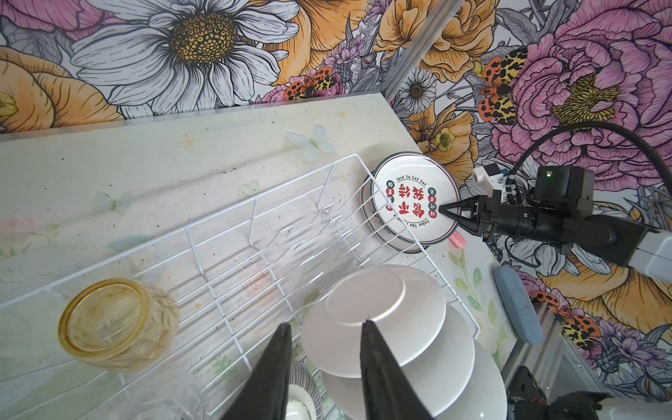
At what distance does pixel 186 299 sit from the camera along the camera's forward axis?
32.7cm

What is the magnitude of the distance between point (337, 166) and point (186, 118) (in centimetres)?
31.6

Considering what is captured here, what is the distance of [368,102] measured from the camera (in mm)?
707

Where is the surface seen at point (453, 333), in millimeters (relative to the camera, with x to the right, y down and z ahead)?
(149, 145, 280)

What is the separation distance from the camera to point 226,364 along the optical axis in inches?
12.36

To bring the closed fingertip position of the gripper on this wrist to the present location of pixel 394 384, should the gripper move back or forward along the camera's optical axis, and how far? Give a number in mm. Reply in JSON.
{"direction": "back", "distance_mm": 30}

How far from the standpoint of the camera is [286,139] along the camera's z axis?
0.520m

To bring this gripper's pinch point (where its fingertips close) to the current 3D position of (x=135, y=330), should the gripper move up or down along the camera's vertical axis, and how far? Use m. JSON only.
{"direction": "down", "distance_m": 0.056}

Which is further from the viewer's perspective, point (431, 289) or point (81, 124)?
point (81, 124)

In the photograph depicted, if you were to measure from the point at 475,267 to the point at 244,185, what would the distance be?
0.568 meters

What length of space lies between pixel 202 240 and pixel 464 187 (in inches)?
27.65

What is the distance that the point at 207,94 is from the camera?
46.5 centimetres

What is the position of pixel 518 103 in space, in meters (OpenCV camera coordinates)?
(0.448, -0.216, 0.553)

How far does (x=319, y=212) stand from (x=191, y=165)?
0.792ft

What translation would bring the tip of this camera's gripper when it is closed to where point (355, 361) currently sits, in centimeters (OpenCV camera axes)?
(3.0, 10.7, 15.5)

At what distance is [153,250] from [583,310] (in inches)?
36.20

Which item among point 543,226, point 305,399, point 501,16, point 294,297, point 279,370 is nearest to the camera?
point 279,370

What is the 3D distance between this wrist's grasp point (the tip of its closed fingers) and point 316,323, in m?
0.243

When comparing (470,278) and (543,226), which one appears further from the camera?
(470,278)

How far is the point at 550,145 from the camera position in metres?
0.531

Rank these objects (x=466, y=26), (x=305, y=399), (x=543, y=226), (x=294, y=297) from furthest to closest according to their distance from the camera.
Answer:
(x=466, y=26) > (x=543, y=226) > (x=294, y=297) > (x=305, y=399)

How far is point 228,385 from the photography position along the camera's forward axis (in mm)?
305

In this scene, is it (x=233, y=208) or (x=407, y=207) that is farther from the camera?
(x=407, y=207)

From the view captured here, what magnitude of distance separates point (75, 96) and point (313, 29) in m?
0.407

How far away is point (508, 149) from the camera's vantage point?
595mm

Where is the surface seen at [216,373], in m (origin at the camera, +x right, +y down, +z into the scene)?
(-0.144, 0.208, 0.306)

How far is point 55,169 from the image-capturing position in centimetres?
33.2
